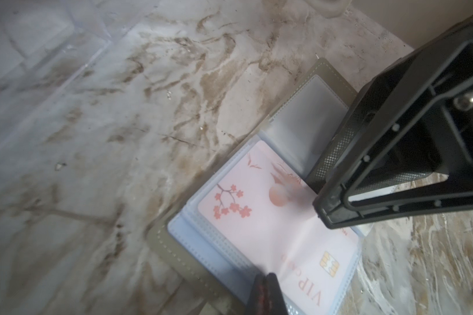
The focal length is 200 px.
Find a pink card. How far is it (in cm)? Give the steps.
Location: (258, 207)
Edge pixels: (228, 173), (340, 283)
Apparent span = √((340 − 228)² + (283 − 173)²) = 157 px
Actual span ≈ 8.5 cm
Distance from the camera = focal length × actual span / apparent span = 200 × 8.5 / 157 = 10.8 cm
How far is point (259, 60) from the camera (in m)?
0.157
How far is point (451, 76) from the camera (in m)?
0.069
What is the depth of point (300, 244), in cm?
10.7
